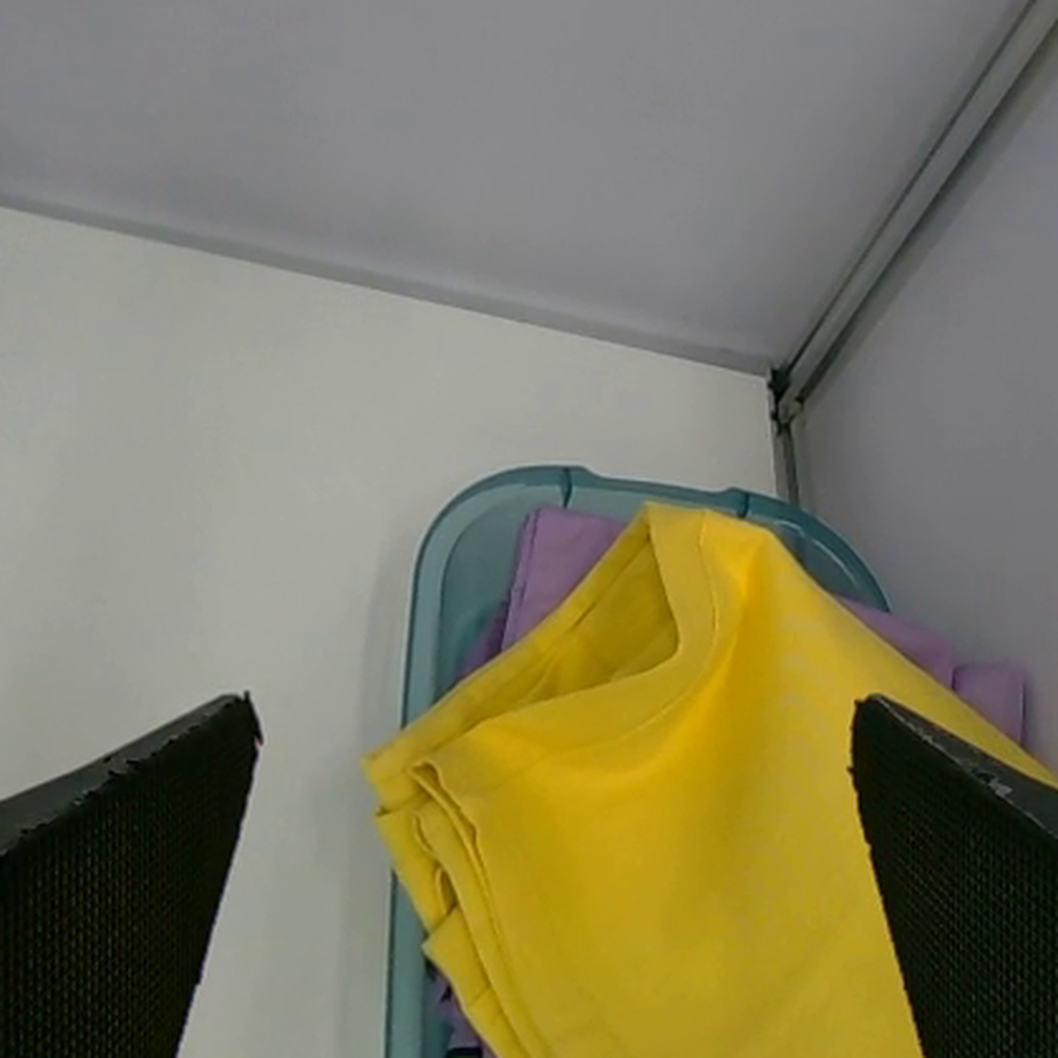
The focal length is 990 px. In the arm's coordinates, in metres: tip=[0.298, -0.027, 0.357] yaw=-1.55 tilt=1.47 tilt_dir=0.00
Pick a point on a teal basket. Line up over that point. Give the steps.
Teal basket: pixel (467, 552)
Going straight down, the gripper lands at: (353, 1053)
Error right in the image ≈ 0.022 m
Error up in the image ≈ 0.215 m
Image right, in the arm's axes = (cos(yaw), sin(yaw)) = (cos(-1.55), sin(-1.55)) = (0.021, -1.000)
Image up, in the arm's axes = (-sin(yaw), cos(yaw)) = (1.000, 0.021)
Move = error right * image right + error up * image up = 0.022 * (0.021, -1.000) + 0.215 * (1.000, 0.021) = (0.215, -0.017) m
New position = tip + move = (0.298, -0.027) + (0.215, -0.017) = (0.513, -0.044) m
Distance to move = sqrt(0.215^2 + (-0.017)^2) = 0.216 m
Lined up to begin with (within 0.02 m)? 0.216 >= 0.02, so no
